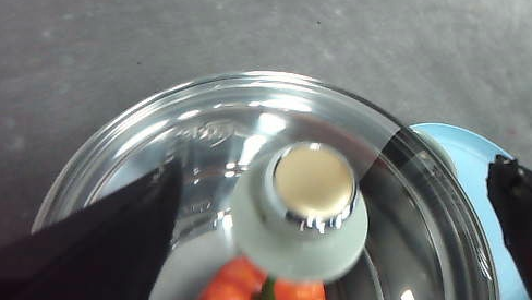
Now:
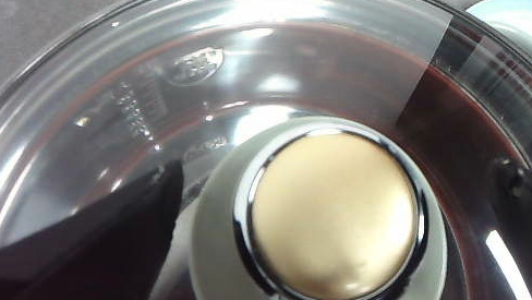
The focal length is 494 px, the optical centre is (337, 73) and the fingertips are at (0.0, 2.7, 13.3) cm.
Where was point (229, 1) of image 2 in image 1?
[245, 92]
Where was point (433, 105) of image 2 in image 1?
[380, 191]
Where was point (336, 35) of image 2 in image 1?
[312, 124]
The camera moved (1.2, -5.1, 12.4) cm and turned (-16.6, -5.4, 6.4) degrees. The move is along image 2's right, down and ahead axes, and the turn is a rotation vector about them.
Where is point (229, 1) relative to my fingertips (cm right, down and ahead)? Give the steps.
Match in image 1: (245, 92)
Lens distortion: small
Corrected for the turn = (245, 92) rotated by (16.6, 5.4, -6.4) degrees = (285, -45)
Disparity in x = 285 - 229 = 56 px
Pixels from centre = 285 - 337 = -52 px
Depth = (focal length * move right - pixels from centre * move ahead) / disparity = (494 * 1.2 - (-52) * 12.4) / 56 = (592.8 - (-644.8)) / 56 = 1237.6 / 56 = 22.1 cm
Right of the camera = (x - centre x) * depth / focal length = (229 - 337) * 22.1 / 494 = -4.8 cm
Down from the camera = (y - centre y) * depth / focal length = (1 - 73) * 22.1 / 494 = -3.2 cm
From the fingertips = (right, down, depth) - fingertips = (-4.8, -3.2, 22.1) - (0.0, 2.7, 13.3) = (-4.8, -5.9, 8.8) cm
Would closing now pinch that exact spot? no
